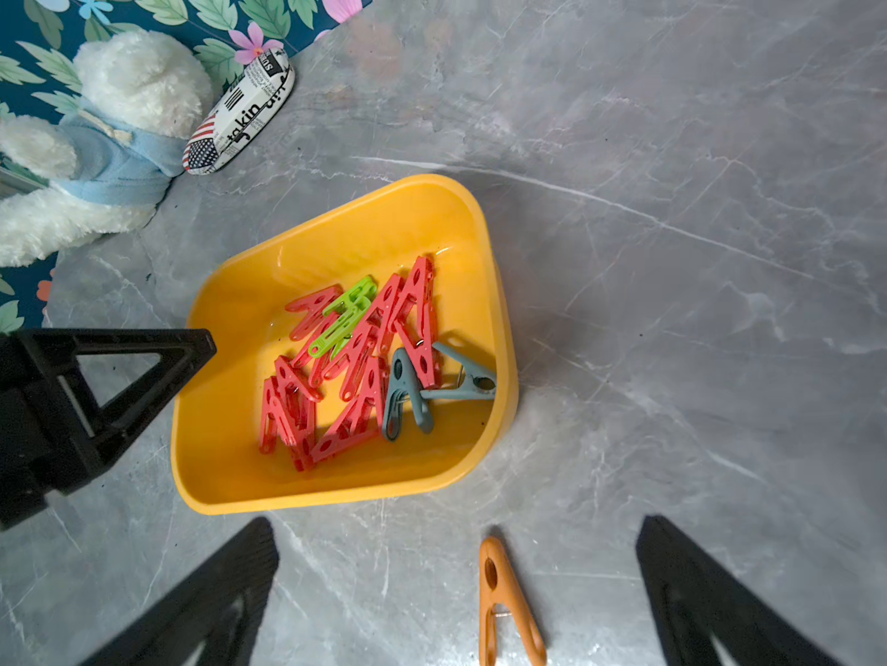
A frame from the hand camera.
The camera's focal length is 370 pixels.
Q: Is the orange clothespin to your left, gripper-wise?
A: No
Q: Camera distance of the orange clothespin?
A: Judging by eye, the orange clothespin is 19.4 cm from the camera.
